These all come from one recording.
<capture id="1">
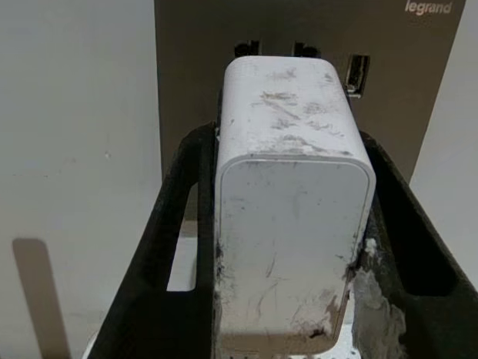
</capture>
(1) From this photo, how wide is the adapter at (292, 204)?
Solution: 1.2 in.
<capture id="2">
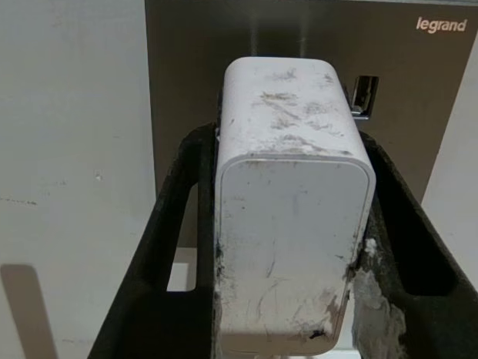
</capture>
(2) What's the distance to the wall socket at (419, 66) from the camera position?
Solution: 5.3 in.
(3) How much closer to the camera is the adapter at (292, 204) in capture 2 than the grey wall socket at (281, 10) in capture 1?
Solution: 1.6 in.
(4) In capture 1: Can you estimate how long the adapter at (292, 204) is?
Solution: 2.8 in.
